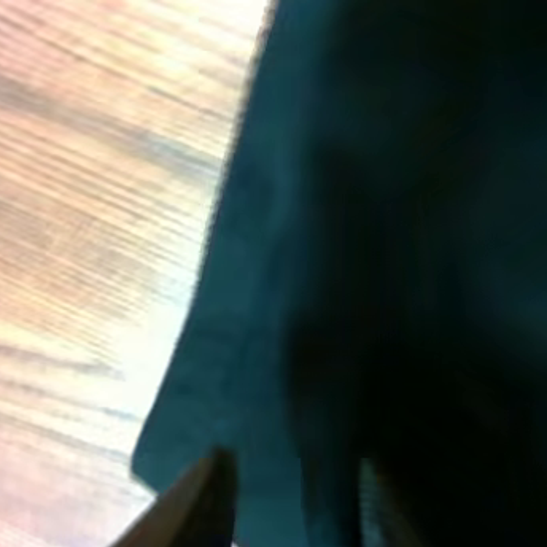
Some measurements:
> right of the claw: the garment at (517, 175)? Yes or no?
Yes
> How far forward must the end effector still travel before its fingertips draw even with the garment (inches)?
2.4 inches
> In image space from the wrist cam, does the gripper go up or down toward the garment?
Up
